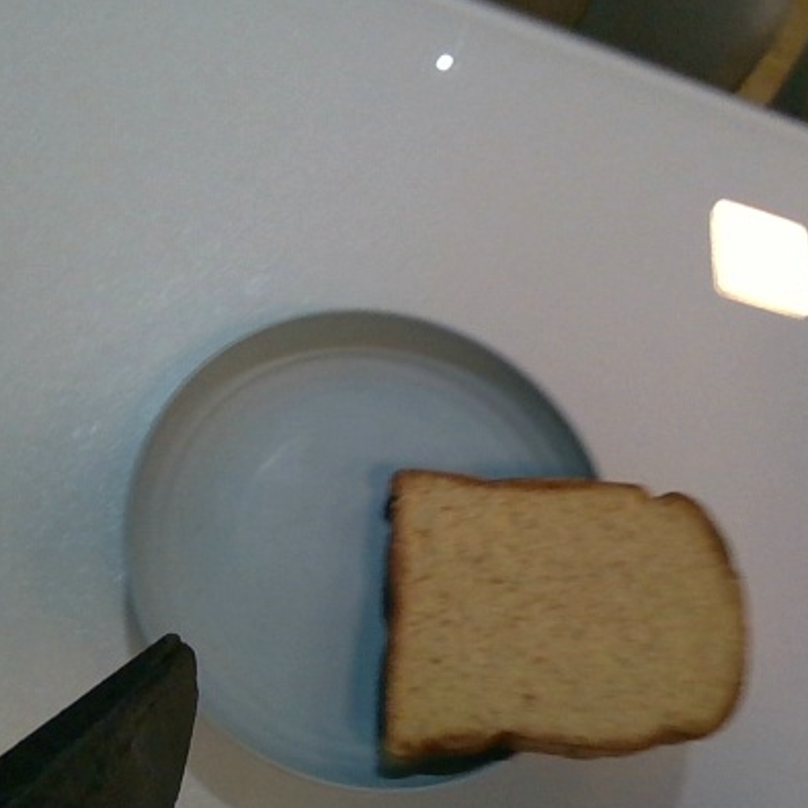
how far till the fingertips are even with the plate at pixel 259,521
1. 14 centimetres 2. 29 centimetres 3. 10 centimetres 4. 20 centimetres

4

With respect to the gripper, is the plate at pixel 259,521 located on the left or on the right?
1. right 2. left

2

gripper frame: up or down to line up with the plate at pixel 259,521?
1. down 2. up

1

